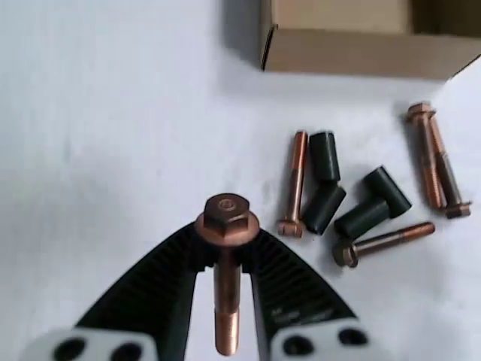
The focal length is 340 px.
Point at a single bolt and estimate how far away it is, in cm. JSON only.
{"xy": [293, 185], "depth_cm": 23.5}
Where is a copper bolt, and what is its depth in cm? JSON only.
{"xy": [225, 293], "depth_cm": 12.9}
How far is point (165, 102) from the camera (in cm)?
25.0
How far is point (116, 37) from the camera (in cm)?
25.7
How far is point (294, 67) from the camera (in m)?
0.249
